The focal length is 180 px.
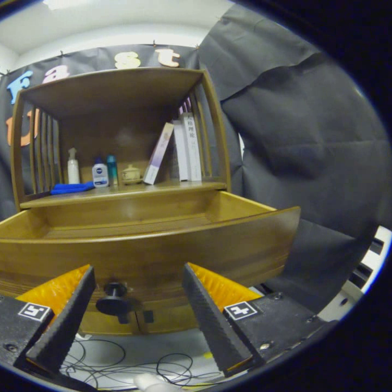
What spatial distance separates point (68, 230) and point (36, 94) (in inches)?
20.04

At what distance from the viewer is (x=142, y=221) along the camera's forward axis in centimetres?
47.3

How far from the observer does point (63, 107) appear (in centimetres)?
43.2

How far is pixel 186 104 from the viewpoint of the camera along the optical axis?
598mm

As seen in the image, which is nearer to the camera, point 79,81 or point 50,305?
point 50,305

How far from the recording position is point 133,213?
1.503 ft

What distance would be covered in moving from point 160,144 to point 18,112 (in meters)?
0.478

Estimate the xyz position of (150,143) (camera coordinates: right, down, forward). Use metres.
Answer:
(-0.188, -0.266, 0.730)

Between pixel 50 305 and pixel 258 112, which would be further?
pixel 258 112

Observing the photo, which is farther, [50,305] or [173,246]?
[173,246]

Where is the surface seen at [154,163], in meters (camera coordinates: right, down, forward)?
(-0.133, -0.124, 0.564)

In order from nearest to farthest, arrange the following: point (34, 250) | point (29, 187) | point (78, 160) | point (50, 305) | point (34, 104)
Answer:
point (50, 305) < point (34, 250) < point (34, 104) < point (78, 160) < point (29, 187)

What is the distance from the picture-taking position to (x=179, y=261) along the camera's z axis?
16.9 cm

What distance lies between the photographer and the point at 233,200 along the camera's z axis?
0.383 meters

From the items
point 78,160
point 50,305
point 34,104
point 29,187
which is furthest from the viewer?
point 29,187

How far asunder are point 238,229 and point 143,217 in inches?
13.67

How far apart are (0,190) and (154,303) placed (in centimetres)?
135.4

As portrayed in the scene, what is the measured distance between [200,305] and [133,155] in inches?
28.74

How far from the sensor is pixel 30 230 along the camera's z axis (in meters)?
0.267

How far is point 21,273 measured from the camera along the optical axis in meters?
0.106

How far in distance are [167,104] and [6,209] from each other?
130.2 centimetres

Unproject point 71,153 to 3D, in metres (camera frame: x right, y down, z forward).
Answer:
(-0.507, -0.217, 0.581)

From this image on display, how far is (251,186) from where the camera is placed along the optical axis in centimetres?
106.6
